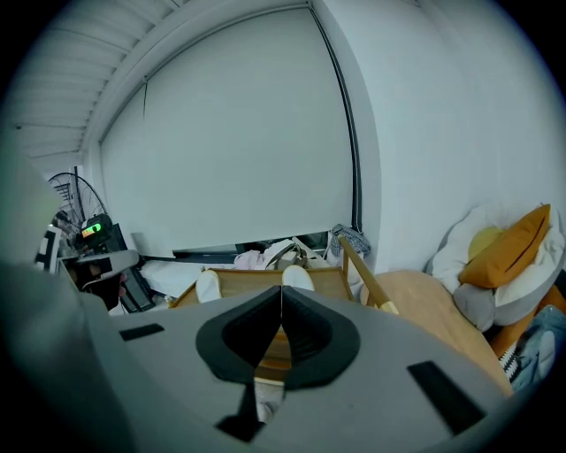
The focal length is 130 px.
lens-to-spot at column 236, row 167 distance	79.9 cm
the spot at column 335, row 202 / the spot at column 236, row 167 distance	68.2 cm
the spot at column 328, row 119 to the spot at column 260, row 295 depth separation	56.4 cm
